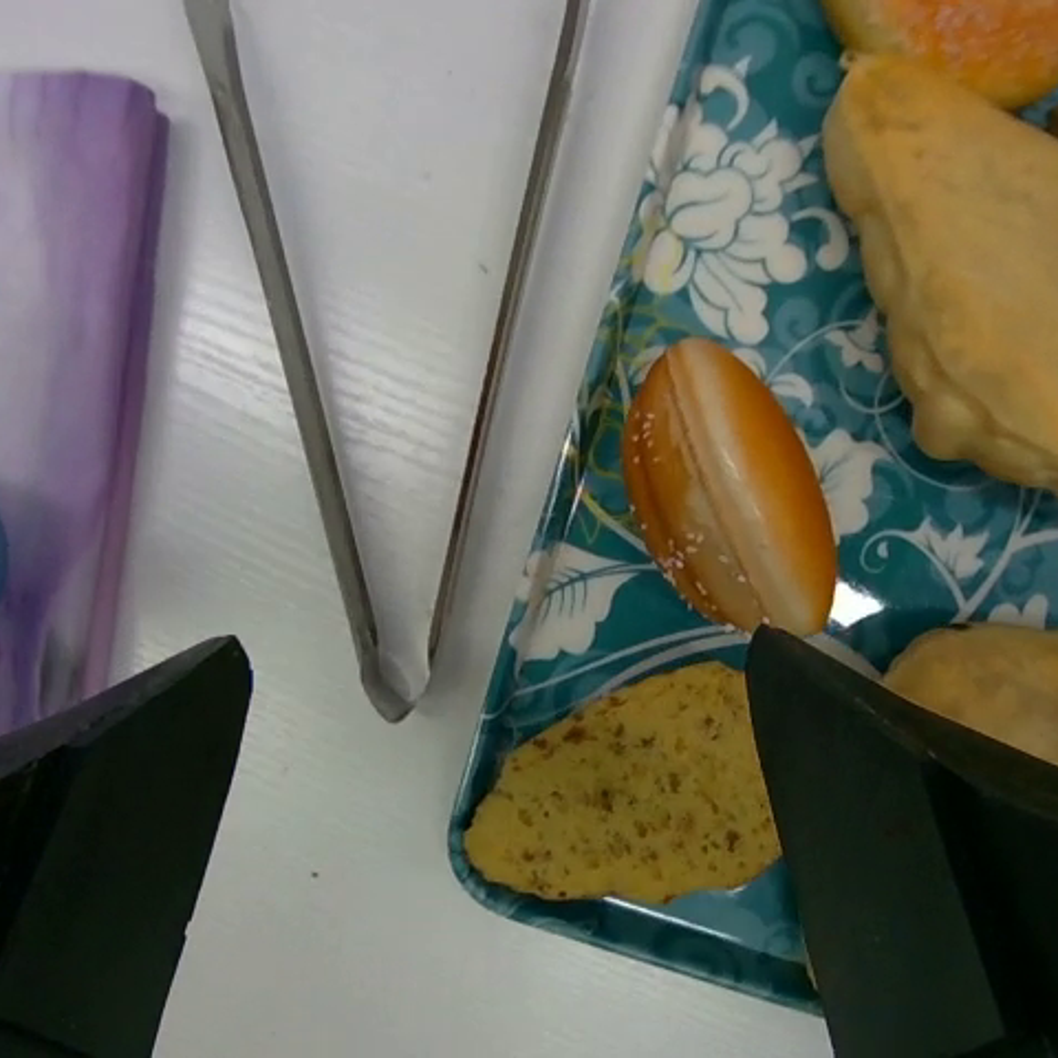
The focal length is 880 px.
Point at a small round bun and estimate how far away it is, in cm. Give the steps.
Position in the image: (721, 474)
Edges: (641, 524), (811, 464)
Apparent size = √((811 - 641)² + (524 - 464)²) = 180 px
True size ≈ 4.5 cm
Depth = focal length × true size / apparent size = 880 × 4.5 / 180 = 22.0 cm
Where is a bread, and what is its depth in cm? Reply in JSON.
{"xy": [1054, 298], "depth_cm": 20.7}
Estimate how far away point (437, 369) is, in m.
0.27
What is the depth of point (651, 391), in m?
0.22
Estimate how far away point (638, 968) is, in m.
0.27
